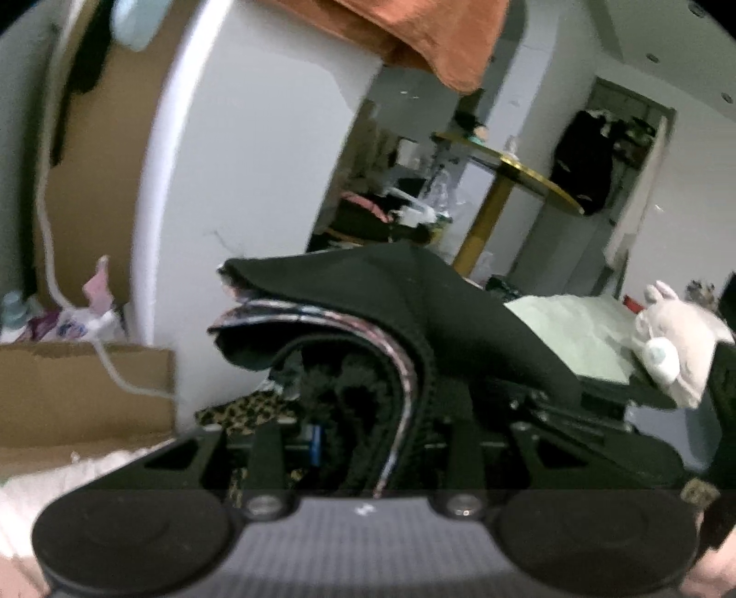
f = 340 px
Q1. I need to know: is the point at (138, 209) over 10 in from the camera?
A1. Yes

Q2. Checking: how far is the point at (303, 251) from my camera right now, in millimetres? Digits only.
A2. 525

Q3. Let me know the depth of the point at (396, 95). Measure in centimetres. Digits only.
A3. 275.4

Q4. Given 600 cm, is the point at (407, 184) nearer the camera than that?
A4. Yes

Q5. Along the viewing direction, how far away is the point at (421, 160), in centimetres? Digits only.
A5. 286.7

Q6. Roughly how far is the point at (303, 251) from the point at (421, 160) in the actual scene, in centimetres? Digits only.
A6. 280.2

